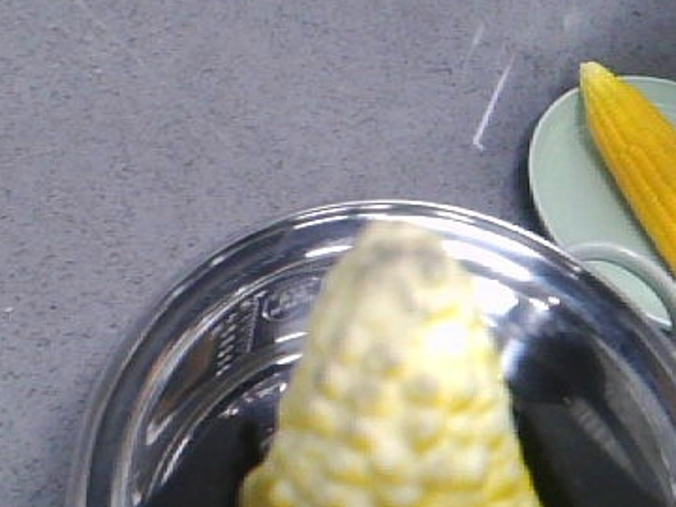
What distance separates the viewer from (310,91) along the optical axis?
0.58m

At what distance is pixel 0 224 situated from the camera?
49.6 cm

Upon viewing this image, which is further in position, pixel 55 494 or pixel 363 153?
pixel 363 153

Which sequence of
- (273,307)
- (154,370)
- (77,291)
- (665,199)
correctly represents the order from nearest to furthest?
1. (154,370)
2. (273,307)
3. (77,291)
4. (665,199)

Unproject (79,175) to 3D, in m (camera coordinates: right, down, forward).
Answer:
(-0.142, -0.043, 0.521)

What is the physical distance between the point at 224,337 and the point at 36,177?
8.61 inches

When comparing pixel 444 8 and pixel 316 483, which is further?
pixel 444 8

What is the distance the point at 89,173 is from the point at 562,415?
17.56 inches

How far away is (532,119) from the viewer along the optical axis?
604 millimetres

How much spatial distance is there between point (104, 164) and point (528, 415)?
1.468ft

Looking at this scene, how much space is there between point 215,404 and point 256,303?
41mm

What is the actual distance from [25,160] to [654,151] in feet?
1.18

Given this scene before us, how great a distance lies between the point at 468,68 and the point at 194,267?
0.34m

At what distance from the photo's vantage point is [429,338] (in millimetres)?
93

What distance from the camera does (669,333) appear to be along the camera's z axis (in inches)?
20.10

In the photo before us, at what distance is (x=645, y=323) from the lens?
0.38m

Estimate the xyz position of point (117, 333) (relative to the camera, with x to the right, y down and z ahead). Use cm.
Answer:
(-11.1, 4.0, 47.3)

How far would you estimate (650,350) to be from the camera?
0.37 metres

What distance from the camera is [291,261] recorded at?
360 millimetres

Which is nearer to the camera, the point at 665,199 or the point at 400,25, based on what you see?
the point at 665,199

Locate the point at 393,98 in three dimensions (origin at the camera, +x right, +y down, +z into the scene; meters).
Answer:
(0.036, -0.100, 0.593)

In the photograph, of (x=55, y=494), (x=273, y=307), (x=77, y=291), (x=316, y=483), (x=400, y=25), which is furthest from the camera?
(x=400, y=25)

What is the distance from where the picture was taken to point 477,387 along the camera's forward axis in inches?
3.72
